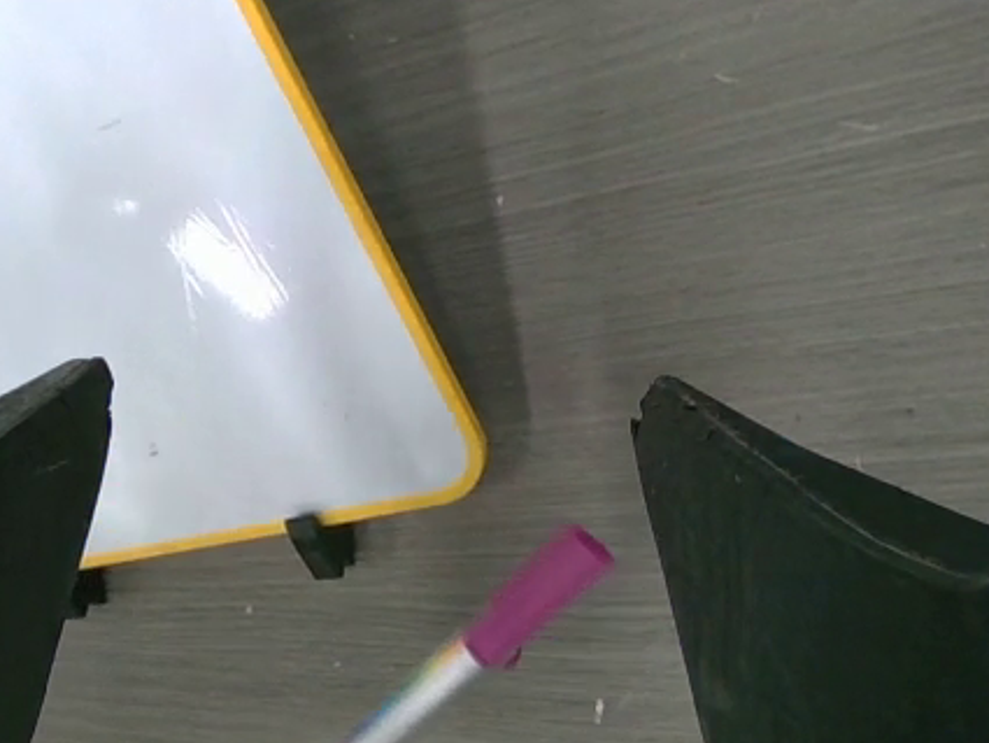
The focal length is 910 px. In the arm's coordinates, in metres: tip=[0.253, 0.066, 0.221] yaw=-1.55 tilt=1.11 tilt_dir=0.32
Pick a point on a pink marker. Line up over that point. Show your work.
Pink marker: at (575, 560)
Spot straight below the gripper: (668, 411)
Offset right in the picture ≈ 0.008 m, ignoring height (the point only appears left of the landing spot because of the viewpoint)
Offset up in the picture ≈ -0.035 m
Picture right, in the arm's axes = (cos(yaw), sin(yaw)) = (cos(-1.55), sin(-1.55)) = (0.021, -1.000)
Picture up, in the arm's axes = (-sin(yaw), cos(yaw)) = (1.000, 0.021)
Move = offset right × picture right + offset up × picture up = 0.008 × (0.021, -1.000) + (-0.035) × (1.000, 0.021) = (-0.035, -0.009) m
Target = tip + move = (0.253, 0.066) + (-0.035, -0.009) = (0.218, 0.057) m
Length of the move = √((-0.035)² + (-0.009)²) = 0.036 m
Lined up before the move (within 0.02 m)? 0.036 ≥ 0.02, so no
